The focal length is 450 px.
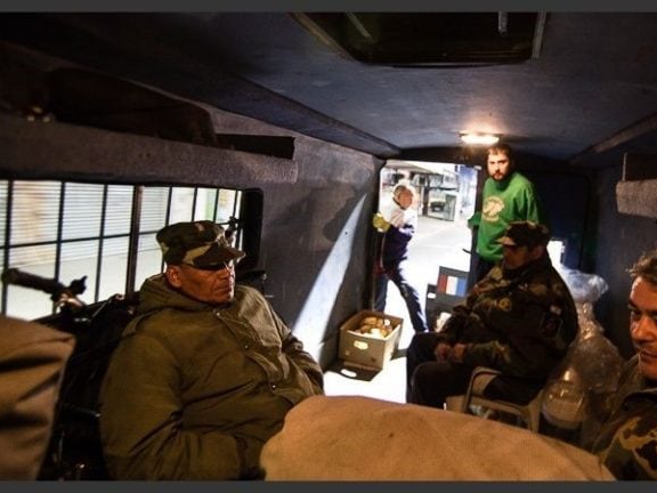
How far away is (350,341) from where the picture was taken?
15.0ft

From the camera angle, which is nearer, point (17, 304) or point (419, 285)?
point (17, 304)

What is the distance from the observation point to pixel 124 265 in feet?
7.12

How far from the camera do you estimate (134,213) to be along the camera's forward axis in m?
2.10

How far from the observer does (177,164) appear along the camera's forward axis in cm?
123

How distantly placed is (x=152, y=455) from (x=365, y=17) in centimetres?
152

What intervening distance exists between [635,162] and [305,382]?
1629mm

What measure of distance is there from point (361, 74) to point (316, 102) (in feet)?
1.81

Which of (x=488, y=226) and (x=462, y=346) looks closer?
(x=462, y=346)

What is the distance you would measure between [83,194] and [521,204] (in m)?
2.86

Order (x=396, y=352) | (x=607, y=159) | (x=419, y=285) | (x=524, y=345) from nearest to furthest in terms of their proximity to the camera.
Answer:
(x=524, y=345) → (x=607, y=159) → (x=396, y=352) → (x=419, y=285)

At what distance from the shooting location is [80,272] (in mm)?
1832

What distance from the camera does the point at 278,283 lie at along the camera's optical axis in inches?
136

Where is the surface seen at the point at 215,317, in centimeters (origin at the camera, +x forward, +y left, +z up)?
(187, 46, -29)

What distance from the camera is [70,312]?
5.09 feet

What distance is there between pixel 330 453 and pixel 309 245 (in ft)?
9.49

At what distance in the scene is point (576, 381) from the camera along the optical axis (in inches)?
100

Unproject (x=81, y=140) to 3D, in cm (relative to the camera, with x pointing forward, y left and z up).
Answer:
(95, 50, 21)

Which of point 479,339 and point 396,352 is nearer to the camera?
point 479,339

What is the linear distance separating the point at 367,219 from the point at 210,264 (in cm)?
361

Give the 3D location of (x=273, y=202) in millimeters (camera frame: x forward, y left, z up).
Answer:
(3201, 384, 309)

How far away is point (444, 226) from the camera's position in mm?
13132

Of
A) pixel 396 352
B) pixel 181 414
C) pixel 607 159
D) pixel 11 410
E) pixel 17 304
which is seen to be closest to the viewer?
pixel 11 410
